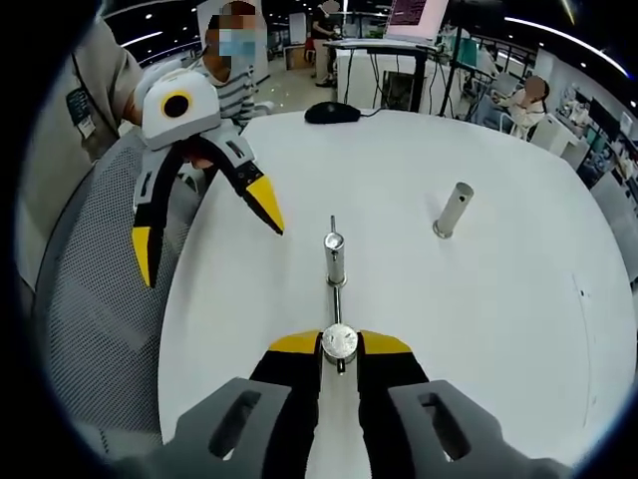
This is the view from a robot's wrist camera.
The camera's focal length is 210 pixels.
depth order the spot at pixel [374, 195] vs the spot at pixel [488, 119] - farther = spot at pixel [488, 119]
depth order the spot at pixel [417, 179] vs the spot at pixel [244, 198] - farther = spot at pixel [417, 179]
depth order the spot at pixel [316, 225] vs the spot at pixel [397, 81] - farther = spot at pixel [397, 81]
